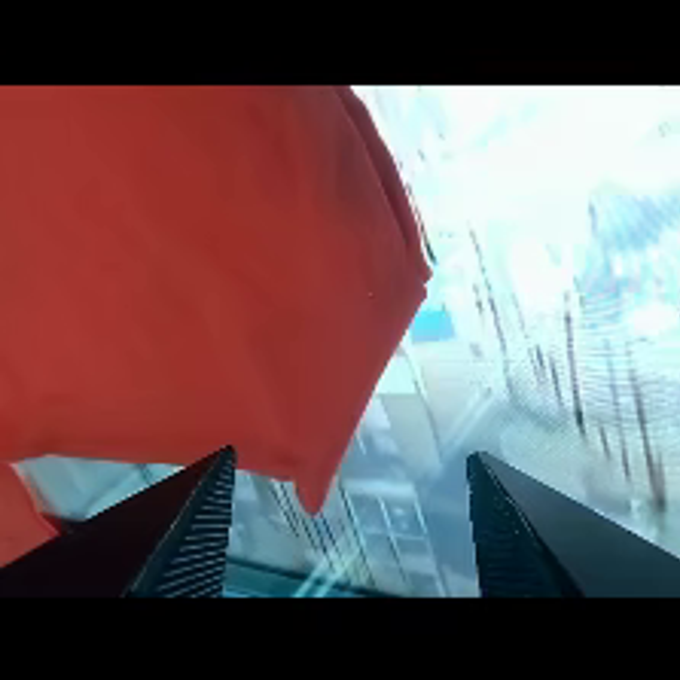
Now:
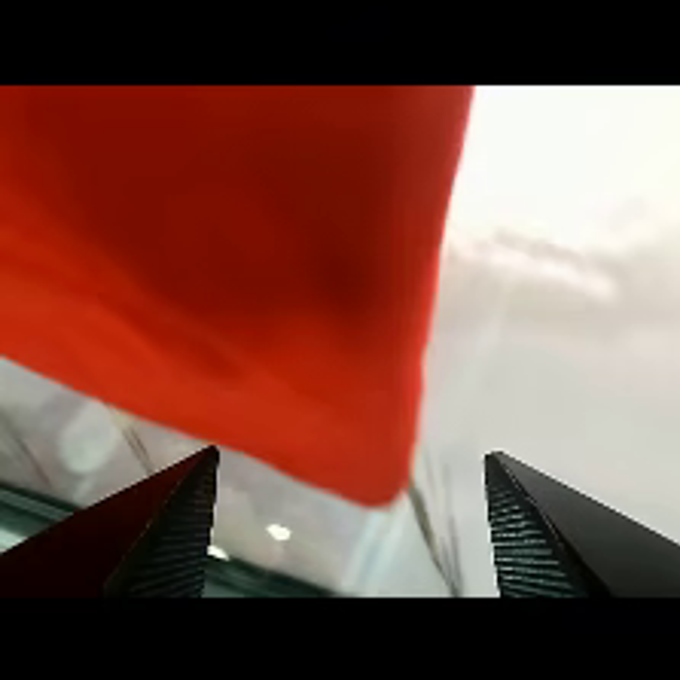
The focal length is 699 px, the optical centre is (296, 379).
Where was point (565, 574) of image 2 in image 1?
on the gripper
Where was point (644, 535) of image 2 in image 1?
on the gripper
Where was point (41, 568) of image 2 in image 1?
on the gripper
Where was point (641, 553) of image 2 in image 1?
on the gripper
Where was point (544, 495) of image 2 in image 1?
on the gripper
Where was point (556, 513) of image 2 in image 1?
on the gripper
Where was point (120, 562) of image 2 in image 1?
on the gripper
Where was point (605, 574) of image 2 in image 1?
on the gripper
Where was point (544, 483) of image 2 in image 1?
on the gripper
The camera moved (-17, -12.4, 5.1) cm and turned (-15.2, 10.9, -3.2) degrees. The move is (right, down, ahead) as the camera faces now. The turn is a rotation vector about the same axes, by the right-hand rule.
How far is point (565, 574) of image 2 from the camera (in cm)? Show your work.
In image 1: it moves with the camera, so can't triangulate
Depth by eye ≈ 13.6 cm
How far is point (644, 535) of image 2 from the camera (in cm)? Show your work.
In image 1: it moves with the camera, so can't triangulate
Depth by eye ≈ 12.3 cm
